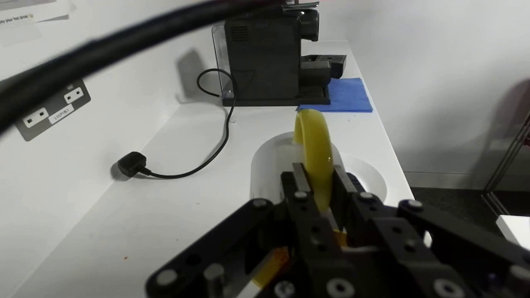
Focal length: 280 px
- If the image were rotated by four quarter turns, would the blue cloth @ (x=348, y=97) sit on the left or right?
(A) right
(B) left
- (A)
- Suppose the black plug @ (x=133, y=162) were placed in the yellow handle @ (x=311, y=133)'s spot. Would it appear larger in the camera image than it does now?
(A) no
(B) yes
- (B)
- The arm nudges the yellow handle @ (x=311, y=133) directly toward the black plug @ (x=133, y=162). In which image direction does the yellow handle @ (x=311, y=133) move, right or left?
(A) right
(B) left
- (B)
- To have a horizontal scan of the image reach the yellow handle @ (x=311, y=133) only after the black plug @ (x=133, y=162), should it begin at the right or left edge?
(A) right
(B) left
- (B)
